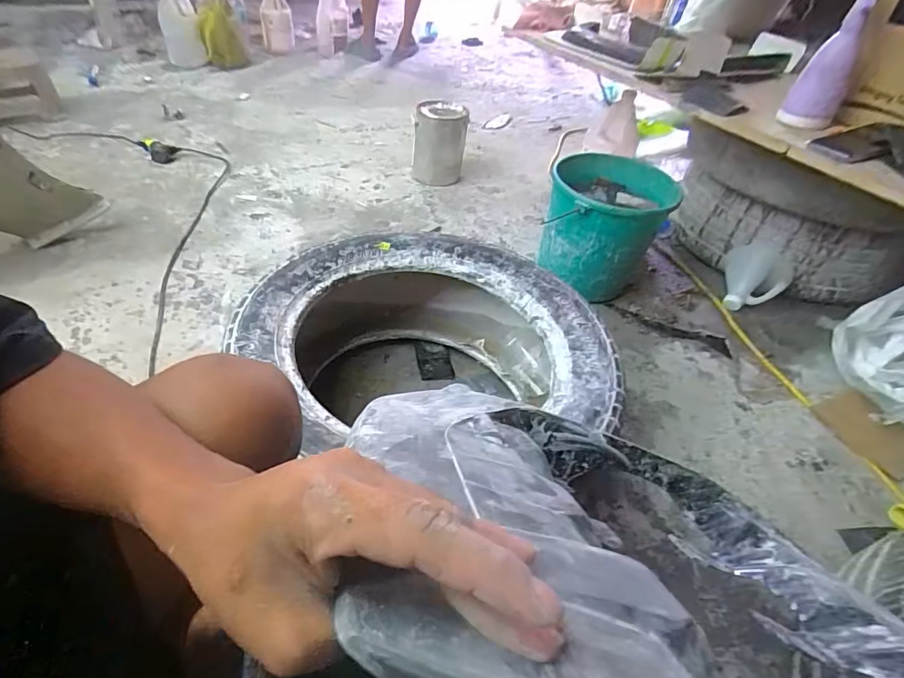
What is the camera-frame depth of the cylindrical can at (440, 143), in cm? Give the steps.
Edges: (441, 100), (438, 187)
Physical size parallel to the image plane ≈ 27.3 cm
Size in pixels = √((441 - 438)² + (187 - 100)²) = 87 px
Focal length ≈ 480 px
Distance = focal length · physical size / size in pixels = 480 · 27.3 / 87 = 150.6 cm
